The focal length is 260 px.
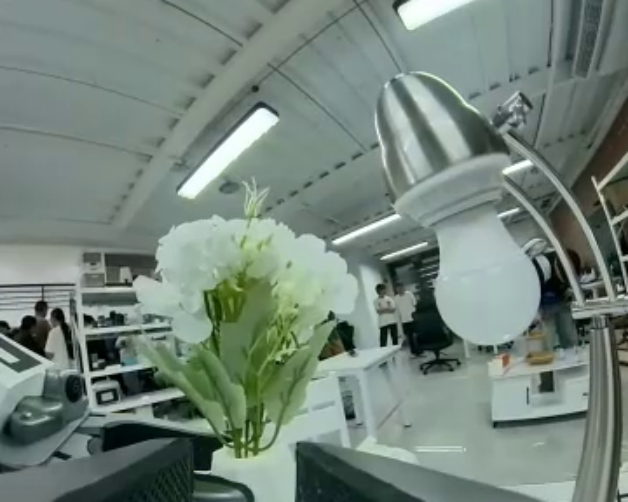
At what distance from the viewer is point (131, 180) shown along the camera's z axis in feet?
7.45

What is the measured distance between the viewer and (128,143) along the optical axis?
1.86m

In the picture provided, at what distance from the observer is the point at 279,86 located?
1.98 m

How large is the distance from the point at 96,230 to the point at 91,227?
0.258ft

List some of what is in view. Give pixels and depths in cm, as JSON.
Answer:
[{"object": "silver lamp", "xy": [438, 140], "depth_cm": 11.5}]

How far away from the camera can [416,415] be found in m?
2.25

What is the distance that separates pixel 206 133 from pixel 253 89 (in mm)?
564

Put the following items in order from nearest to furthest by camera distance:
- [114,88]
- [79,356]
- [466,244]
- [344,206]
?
1. [466,244]
2. [114,88]
3. [79,356]
4. [344,206]

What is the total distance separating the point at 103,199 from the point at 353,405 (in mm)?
3466

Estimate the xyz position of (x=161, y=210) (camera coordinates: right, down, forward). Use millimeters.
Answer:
(-1843, -585, 2948)

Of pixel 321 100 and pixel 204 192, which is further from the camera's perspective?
pixel 204 192

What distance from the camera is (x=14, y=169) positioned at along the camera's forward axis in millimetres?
1371

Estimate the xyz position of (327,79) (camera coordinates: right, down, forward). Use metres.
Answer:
(0.158, -1.360, 2.047)

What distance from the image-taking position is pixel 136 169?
2.19 m

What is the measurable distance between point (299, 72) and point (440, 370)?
4.06 meters

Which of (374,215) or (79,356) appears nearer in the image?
(79,356)

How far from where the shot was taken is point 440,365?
397.6 centimetres

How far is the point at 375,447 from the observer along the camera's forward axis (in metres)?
0.32
